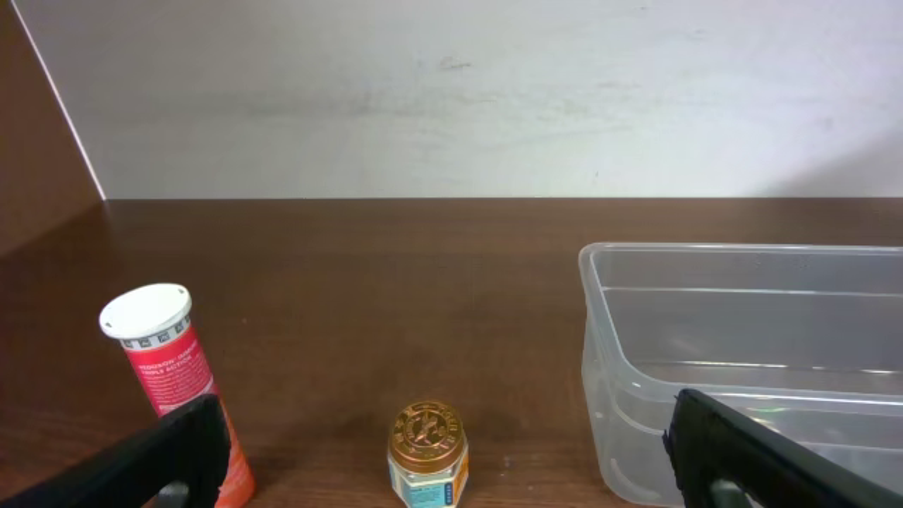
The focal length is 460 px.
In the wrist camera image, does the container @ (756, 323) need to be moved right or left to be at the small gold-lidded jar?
Left.
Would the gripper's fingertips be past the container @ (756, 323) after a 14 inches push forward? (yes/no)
Yes.
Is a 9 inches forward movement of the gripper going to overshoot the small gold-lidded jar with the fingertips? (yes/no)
Yes.
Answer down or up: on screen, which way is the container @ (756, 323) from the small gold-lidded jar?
Up.
